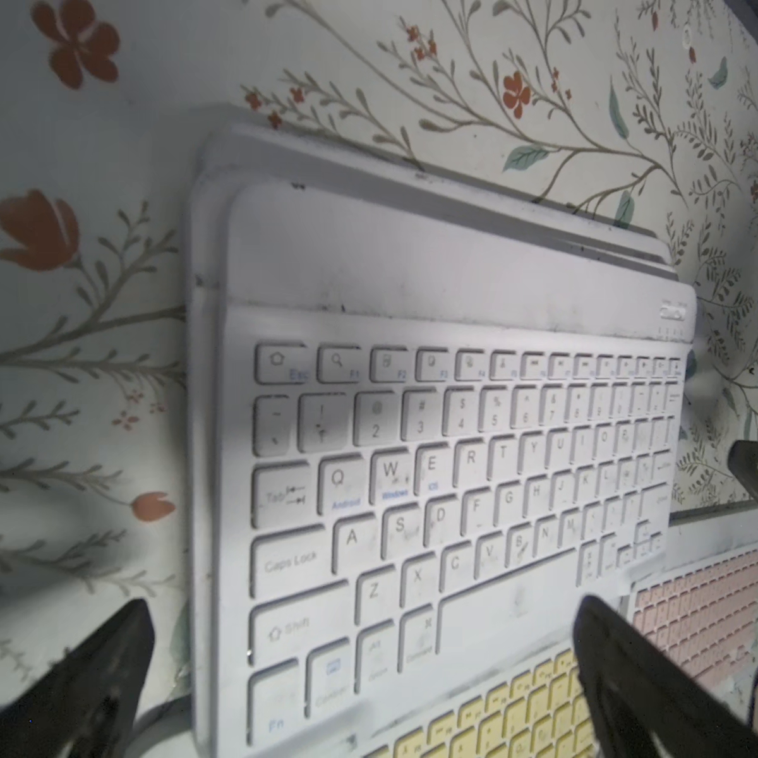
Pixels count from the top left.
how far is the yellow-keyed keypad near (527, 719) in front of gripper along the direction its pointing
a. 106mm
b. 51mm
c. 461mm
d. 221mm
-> b.
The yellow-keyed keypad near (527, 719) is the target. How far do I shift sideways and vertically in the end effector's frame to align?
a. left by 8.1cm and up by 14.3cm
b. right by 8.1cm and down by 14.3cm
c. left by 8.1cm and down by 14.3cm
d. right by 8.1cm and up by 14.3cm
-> b.
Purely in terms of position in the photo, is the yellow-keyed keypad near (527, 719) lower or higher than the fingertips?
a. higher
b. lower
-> b.
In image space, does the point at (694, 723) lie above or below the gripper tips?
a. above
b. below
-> b.
